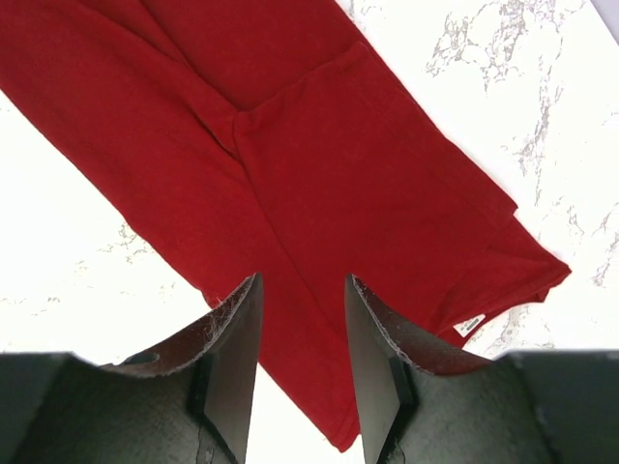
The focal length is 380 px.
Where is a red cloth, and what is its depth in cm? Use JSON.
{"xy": [254, 140], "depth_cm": 26.4}
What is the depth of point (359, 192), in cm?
28.2
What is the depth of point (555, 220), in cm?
31.7
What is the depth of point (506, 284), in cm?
30.3
